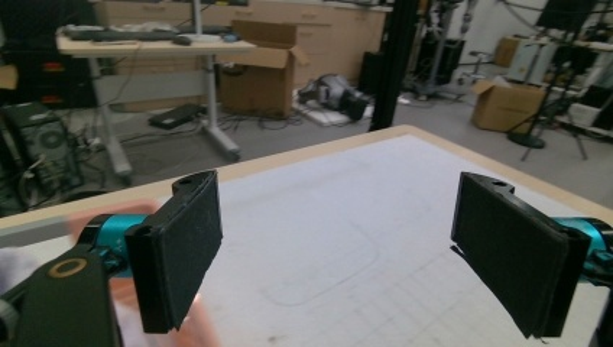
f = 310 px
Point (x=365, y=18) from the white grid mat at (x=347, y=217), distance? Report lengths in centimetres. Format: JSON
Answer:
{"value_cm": 327.0}
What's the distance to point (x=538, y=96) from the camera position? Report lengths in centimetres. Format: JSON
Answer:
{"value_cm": 240.5}
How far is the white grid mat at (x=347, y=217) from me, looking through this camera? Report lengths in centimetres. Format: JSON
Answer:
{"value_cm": 40.9}
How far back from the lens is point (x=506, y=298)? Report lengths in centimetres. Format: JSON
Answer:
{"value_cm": 7.4}
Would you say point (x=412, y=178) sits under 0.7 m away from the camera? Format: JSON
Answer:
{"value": true}
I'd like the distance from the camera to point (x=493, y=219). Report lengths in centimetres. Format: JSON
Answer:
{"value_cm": 7.9}
